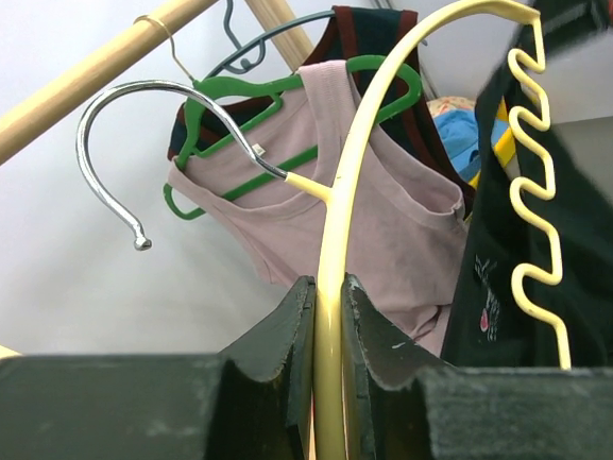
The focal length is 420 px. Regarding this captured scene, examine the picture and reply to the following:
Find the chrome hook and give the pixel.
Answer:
[83, 142]

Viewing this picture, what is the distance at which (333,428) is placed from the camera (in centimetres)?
10.5

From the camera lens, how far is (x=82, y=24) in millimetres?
612

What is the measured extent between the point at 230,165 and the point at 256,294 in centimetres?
35.4

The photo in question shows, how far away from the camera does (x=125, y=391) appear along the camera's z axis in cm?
3.4

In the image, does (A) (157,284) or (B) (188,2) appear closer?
(B) (188,2)

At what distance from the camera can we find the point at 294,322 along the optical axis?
0.324 ft

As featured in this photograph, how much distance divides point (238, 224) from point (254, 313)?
28.8 centimetres

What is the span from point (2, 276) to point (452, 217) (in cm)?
59.2

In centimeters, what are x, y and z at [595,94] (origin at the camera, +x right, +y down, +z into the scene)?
(56.5, -26.6, 77.9)

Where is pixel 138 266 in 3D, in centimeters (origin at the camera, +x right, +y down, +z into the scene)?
(-27.1, 5.8, 68.0)

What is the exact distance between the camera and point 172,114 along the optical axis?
0.698 m

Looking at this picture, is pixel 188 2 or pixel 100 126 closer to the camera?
pixel 188 2

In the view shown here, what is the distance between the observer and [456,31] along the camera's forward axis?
0.880 m

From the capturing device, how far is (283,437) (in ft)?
0.206

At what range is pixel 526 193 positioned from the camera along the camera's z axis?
22.4 cm

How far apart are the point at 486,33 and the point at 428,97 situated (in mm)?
211

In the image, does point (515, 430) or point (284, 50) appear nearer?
point (515, 430)
